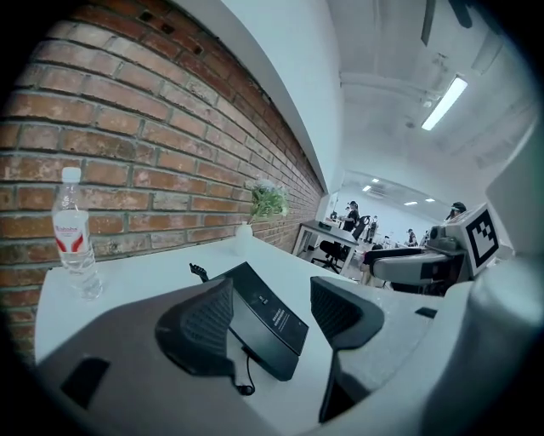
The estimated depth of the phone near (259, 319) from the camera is 171 mm.
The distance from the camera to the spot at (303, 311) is 282 mm.
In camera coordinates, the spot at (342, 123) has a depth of 2039 mm.
